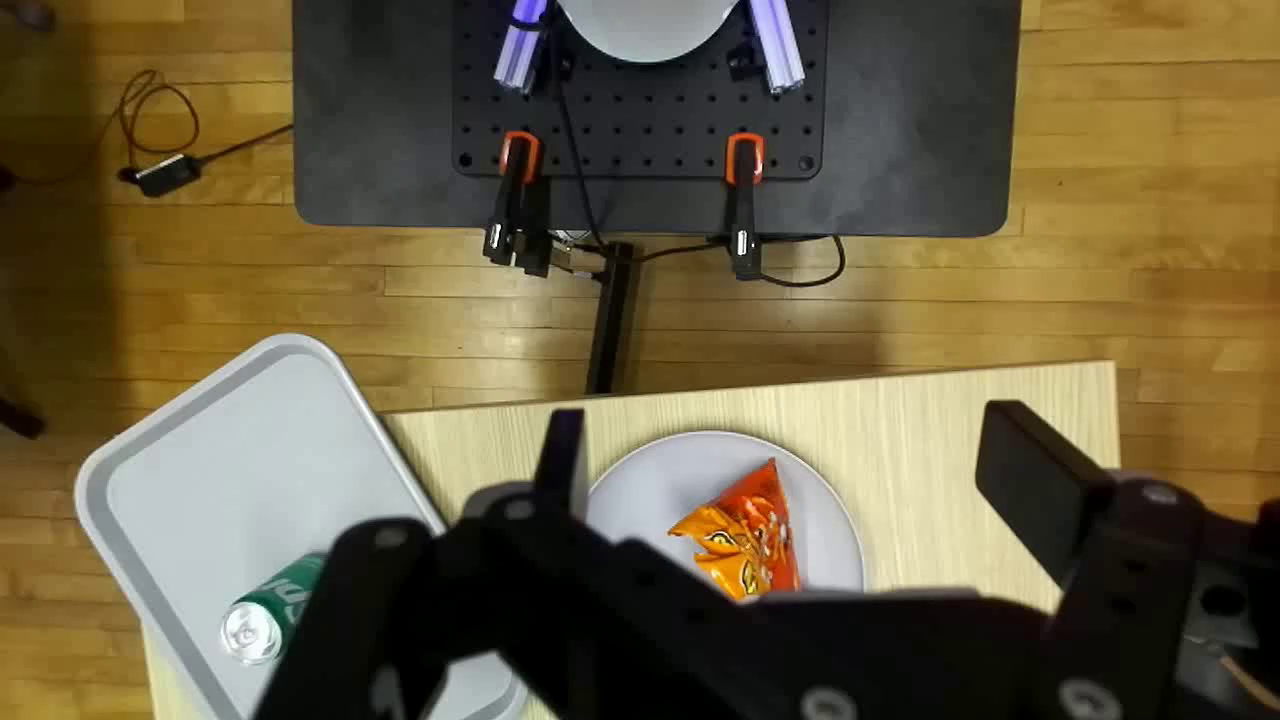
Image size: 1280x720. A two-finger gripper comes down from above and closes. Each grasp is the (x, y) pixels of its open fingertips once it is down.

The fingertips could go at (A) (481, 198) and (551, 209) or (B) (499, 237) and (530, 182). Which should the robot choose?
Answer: A

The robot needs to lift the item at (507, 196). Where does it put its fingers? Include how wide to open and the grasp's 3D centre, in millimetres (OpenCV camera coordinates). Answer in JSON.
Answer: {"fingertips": [[492, 196], [538, 201]], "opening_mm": 39, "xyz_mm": [-110, -128, 613]}

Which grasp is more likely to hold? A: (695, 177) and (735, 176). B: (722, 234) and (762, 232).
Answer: B

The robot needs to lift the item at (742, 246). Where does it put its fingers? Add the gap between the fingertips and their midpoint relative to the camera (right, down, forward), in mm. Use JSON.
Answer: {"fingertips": [[722, 206], [765, 206]], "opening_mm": 35, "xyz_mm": [80, -120, 601]}

